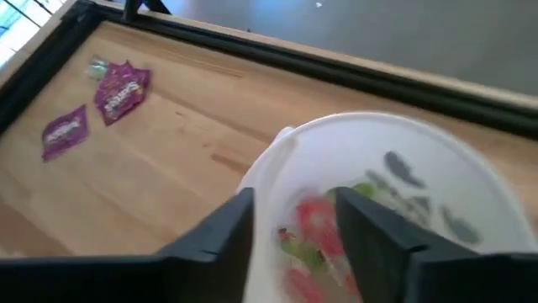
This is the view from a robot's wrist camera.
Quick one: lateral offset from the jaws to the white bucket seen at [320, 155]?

right by 2.1 cm

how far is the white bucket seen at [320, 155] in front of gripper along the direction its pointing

roughly 8.0 cm

